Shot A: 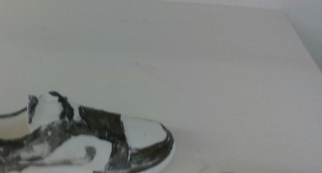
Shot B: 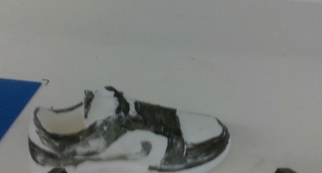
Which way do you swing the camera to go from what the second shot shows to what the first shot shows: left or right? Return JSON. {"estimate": "right"}
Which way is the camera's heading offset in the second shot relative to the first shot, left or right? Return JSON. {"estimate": "left"}
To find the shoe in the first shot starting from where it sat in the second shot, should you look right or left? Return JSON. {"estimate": "left"}
